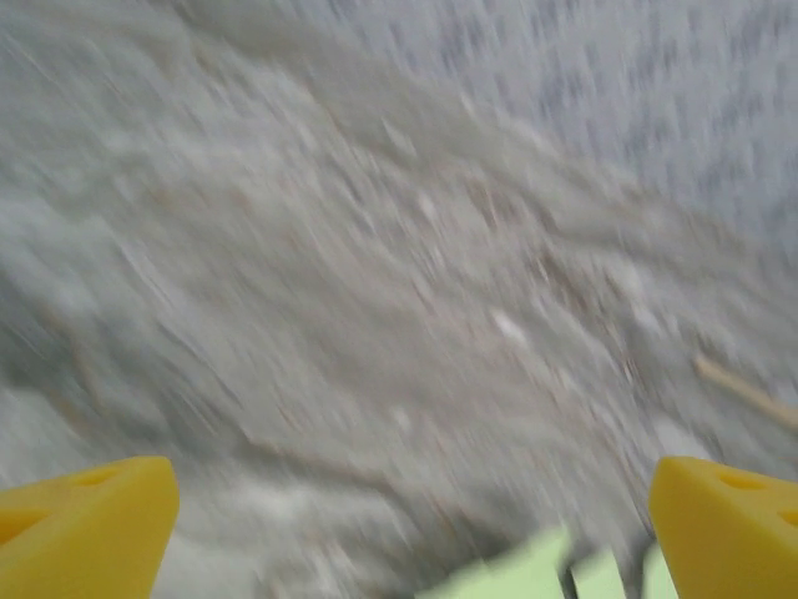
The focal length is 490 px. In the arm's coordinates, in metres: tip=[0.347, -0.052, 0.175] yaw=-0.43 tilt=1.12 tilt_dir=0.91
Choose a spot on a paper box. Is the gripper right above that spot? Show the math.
Paper box: at (536, 575)
Where the gripper would land: (256, 575)
Offset right in the image ≈ 0.142 m
Offset up in the image ≈ 0.006 m
Image right, in the arm's axes = (cos(yaw), sin(yaw)) = (cos(-0.43), sin(-0.43)) = (0.909, -0.417)
Image up, in the arm's axes = (-sin(yaw), cos(yaw)) = (0.417, 0.909)
Move = offset right × image right + offset up × image up = 0.142 × (0.909, -0.417) + 0.006 × (0.417, 0.909) = (0.132, -0.054) m
Target = tip + move = (0.347, -0.052) + (0.132, -0.054) = (0.479, -0.106) m
Distance to move = √(0.132² + (-0.054)²) = 0.143 m
Lined up (within 0.02 m)? 0.143 ≥ 0.02, so no
